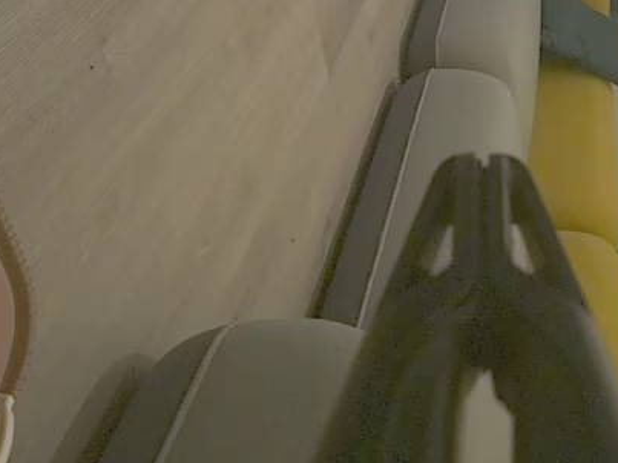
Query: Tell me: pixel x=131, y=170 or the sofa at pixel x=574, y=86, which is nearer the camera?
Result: Pixel x=131, y=170
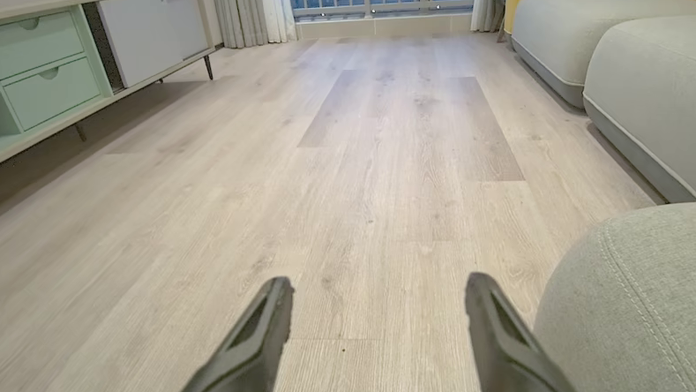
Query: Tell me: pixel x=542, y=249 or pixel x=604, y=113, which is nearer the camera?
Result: Pixel x=542, y=249
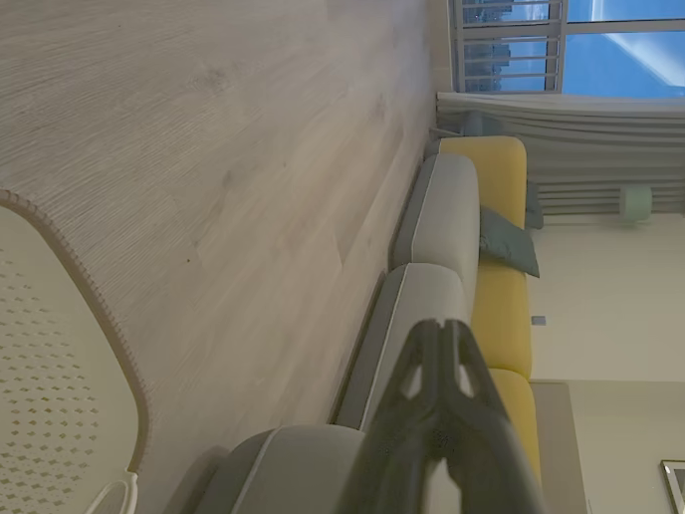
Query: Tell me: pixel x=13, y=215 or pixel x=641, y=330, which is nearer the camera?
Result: Pixel x=13, y=215
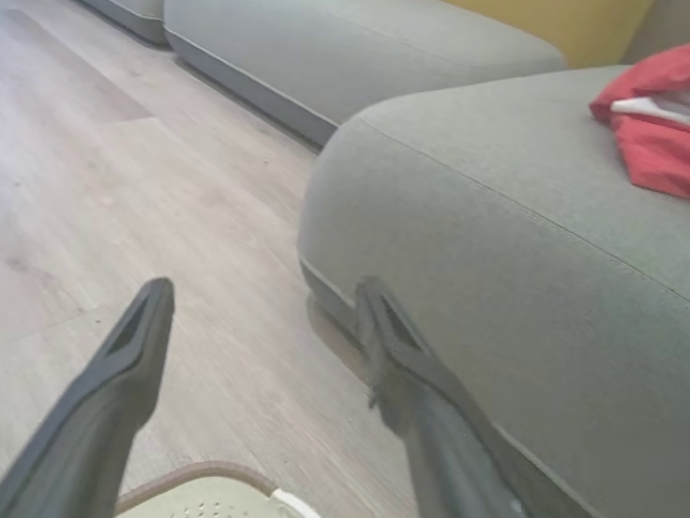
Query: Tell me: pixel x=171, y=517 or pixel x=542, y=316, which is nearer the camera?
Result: Pixel x=171, y=517
